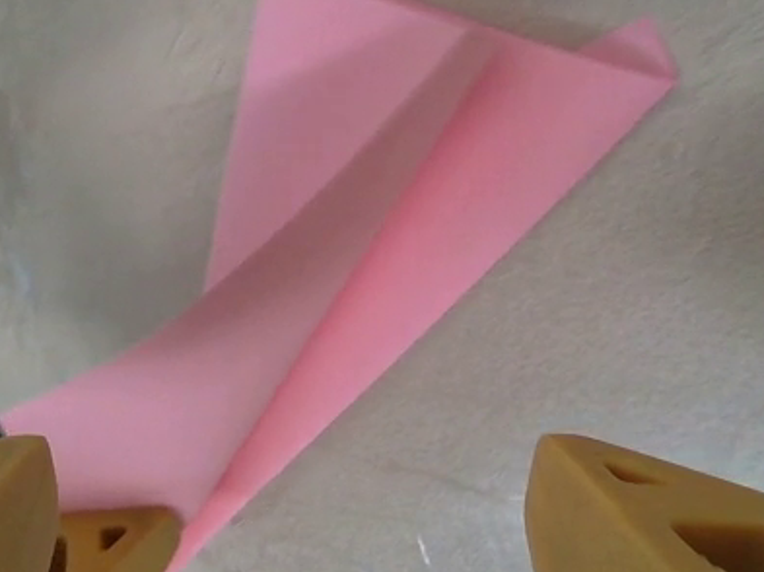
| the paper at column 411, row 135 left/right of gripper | right |
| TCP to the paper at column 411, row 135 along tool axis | 2.6 in |
